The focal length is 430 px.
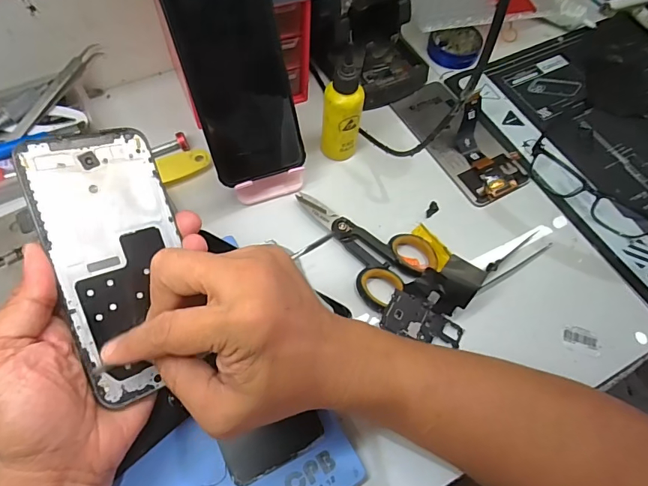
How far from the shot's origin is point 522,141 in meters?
0.467

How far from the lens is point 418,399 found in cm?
25.2

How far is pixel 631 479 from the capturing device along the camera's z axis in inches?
10.01

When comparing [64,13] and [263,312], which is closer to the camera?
[263,312]

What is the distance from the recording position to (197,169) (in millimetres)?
411

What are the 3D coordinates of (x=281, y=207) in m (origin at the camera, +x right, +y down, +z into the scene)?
(-0.040, -0.033, 0.405)

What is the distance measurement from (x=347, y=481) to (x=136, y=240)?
21.6 centimetres

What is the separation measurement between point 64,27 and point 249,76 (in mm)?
205

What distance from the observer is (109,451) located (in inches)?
9.32

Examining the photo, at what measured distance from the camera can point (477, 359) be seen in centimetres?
28.8

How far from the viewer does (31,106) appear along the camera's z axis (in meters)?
0.403

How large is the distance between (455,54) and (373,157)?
0.191m

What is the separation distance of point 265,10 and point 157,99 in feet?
0.679

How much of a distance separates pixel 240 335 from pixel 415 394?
11.2 cm

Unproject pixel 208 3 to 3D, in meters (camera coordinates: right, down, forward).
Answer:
(-0.082, -0.171, 0.310)

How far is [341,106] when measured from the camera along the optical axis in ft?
1.256

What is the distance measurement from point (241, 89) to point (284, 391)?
23.6 centimetres

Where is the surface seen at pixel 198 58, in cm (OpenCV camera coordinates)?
(-9.4, -13.8, 32.6)

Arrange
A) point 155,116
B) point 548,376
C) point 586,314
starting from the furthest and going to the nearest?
1. point 155,116
2. point 586,314
3. point 548,376

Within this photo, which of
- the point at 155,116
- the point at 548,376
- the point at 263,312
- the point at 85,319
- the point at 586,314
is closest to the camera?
the point at 263,312

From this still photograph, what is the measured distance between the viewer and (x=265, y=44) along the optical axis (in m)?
0.330

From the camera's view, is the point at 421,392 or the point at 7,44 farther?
the point at 7,44
